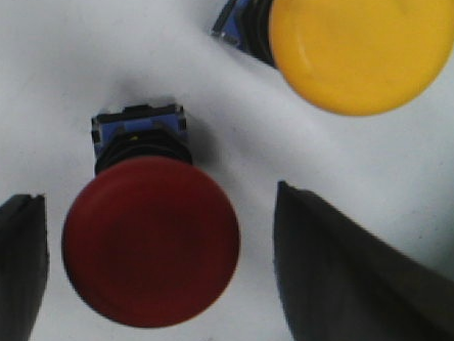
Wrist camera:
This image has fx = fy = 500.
Input: To stop the yellow button at <364, 14> from being pushed sideways into the red button at <152, 237>, which side of the yellow button at <364, 14> should a stopper go on, right or left, as the camera sees it?
Output: left
Input: If the camera had to face away from the yellow button at <364, 14>, which way would it rotate, right or left?
Output: left
